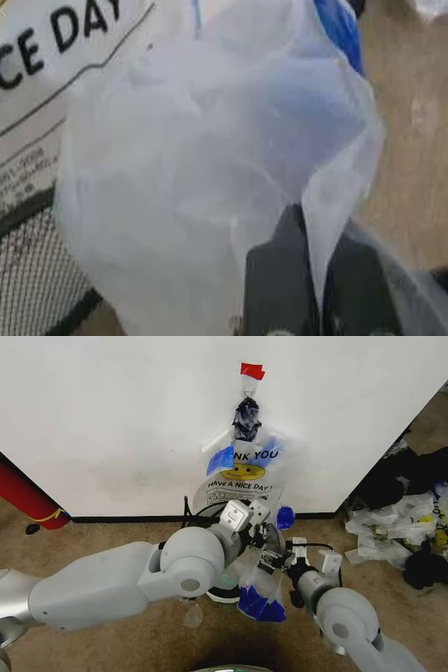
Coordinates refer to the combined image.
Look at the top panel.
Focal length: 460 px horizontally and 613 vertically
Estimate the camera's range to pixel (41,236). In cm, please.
About 38.3 cm from the camera.

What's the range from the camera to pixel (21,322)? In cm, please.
I'd say 41.9 cm.

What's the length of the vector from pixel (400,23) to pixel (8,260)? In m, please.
That's roughly 0.610 m.

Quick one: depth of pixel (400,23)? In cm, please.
71.7 cm.

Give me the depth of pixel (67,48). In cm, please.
Looks like 31.9 cm.

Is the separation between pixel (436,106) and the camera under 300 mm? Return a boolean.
False

